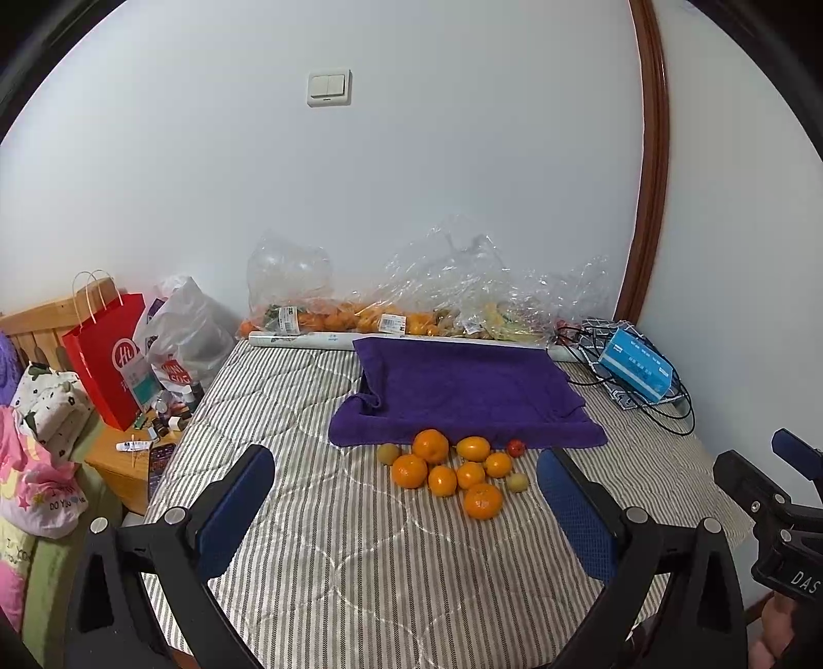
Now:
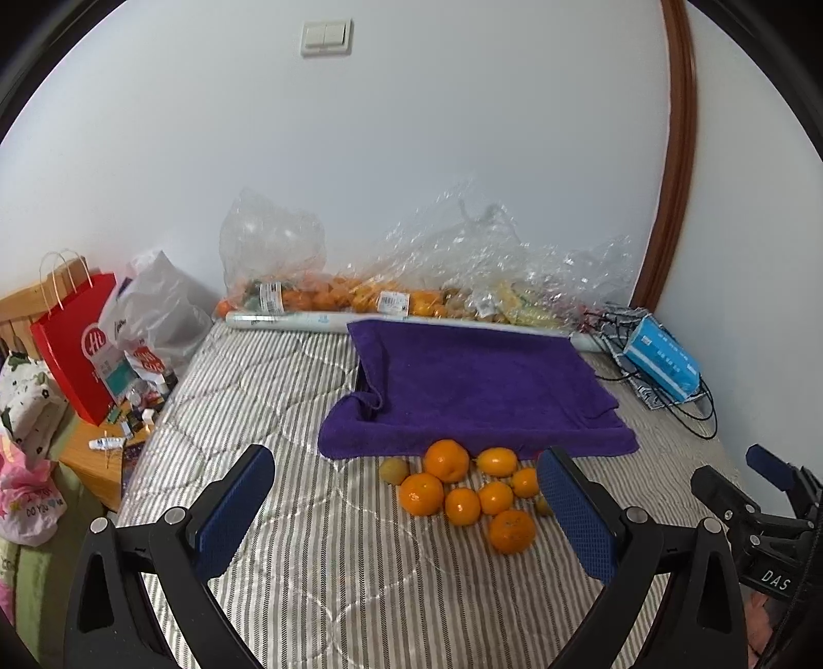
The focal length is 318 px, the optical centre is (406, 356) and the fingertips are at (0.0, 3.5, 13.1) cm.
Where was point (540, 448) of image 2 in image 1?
[513, 440]
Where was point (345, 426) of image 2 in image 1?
[351, 419]
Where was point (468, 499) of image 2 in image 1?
[447, 475]
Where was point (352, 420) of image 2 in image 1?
[356, 414]
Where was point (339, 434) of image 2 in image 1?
[345, 426]
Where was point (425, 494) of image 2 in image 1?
[412, 469]
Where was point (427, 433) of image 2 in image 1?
[417, 425]
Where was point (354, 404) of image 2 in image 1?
[358, 402]
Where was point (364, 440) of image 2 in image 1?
[365, 430]
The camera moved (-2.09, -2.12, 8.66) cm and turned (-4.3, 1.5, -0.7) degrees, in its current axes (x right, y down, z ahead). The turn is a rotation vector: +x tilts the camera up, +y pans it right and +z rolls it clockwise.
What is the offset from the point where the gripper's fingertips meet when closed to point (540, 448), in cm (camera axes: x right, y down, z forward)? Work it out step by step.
In image 1: (513, 440)
Lens distortion: too large to triangulate
Estimated depth ≈ 31.9 cm
Right of the camera ≈ 14.9 cm
Down from the camera ≈ 10.2 cm
From the fingertips = (right, down, depth) − fingertips = (14.9, 10.2, 31.9) − (0.0, 3.5, 13.1) = (14.9, 6.7, 18.8) cm
Between the fingers? no
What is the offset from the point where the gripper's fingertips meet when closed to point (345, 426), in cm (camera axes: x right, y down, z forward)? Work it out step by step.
In image 1: (351, 419)
Lens distortion: small
Corrected for the turn = (351, 419) rotated by (4.3, -1.5, 0.7) degrees = (342, 394)
Shift in y = 394 − 426 = -32 px
Pixels from centre = 394 − 356 = 38 px
Depth = (focal length × move down − pixels from centre × move ahead) ÷ shift = (318 × (-2.12) − 38 × 8.66) ÷ (-32) = (-674.16 − 329.08) ÷ (-32) = -1003.24 ÷ (-32) = 31.4 cm
Right of the camera ≈ -6.1 cm
Down from the camera ≈ 7.1 cm
From the fingertips = (right, down, depth) − fingertips = (-6.1, 7.1, 31.4) − (0.0, 3.5, 13.1) = (-6.1, 3.6, 18.3) cm
Between the fingers? no
